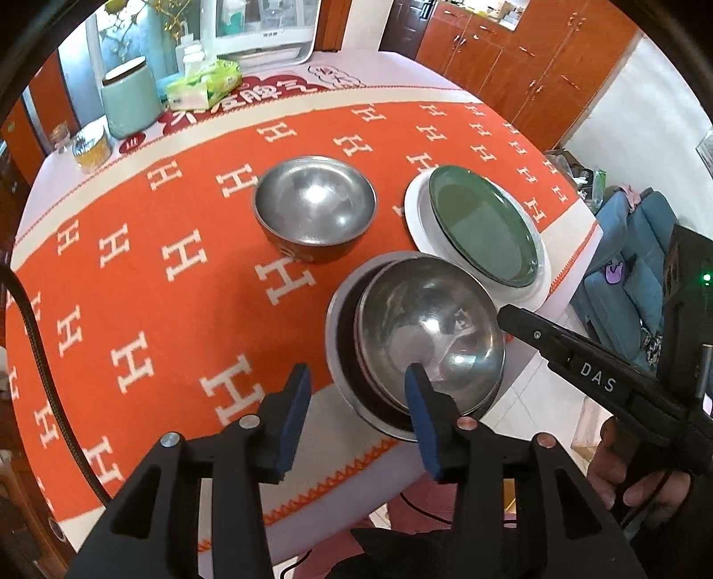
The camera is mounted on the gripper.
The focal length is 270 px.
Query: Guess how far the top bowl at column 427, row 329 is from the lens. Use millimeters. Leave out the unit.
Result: 198
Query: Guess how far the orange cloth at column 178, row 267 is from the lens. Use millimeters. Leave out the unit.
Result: 232
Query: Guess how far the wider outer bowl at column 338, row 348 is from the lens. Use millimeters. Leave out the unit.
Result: 184
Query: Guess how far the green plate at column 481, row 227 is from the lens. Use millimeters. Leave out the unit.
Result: 290
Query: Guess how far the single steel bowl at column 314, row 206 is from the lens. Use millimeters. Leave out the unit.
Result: 252
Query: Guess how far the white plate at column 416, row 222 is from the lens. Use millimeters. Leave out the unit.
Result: 287
